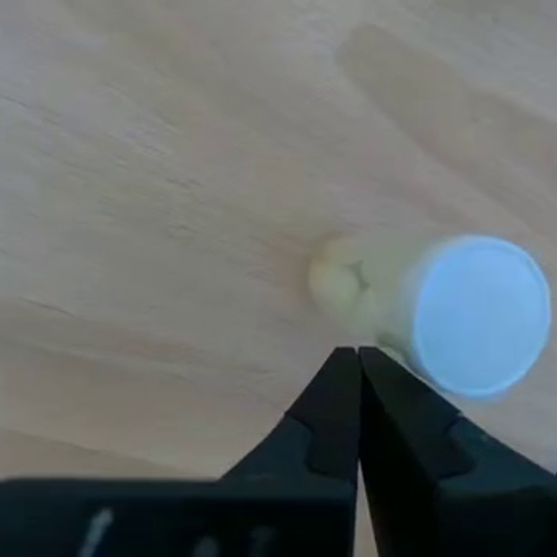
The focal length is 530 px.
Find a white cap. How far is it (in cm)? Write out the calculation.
Location: (480, 316)
Edges: (474, 396), (487, 237)
Size in the image = sqrt((487 - 474)^2 + (396 - 237)^2) = 160 px
True size: about 3.1 cm
Distance from the camera = focal length * true size / size in the image = 530 * 3.1 / 160 = 10.3 cm
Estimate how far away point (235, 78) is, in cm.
12.6
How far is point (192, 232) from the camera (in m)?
0.13
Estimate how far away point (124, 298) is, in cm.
12.7
